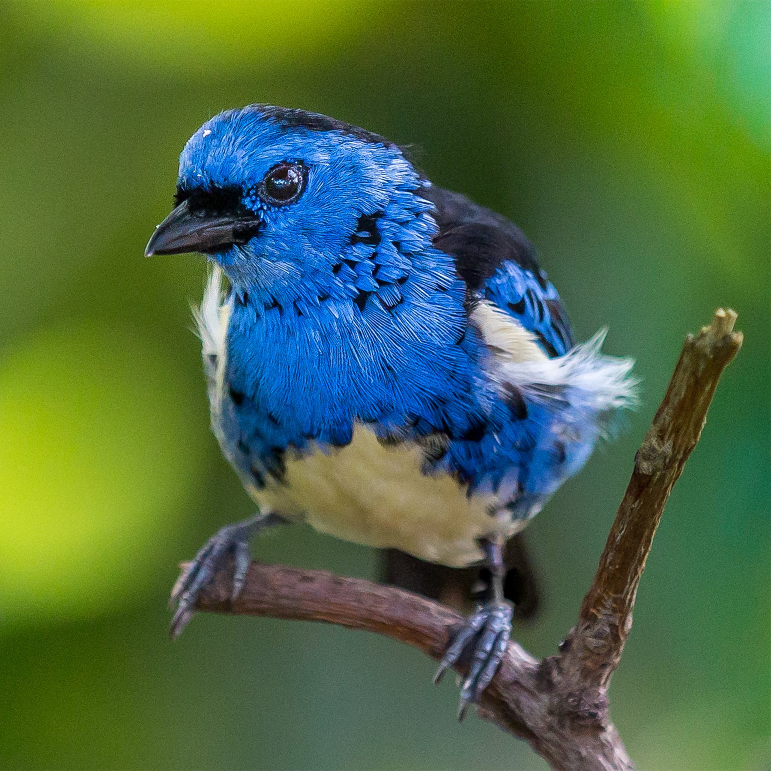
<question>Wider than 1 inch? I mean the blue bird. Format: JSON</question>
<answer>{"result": true}</answer>
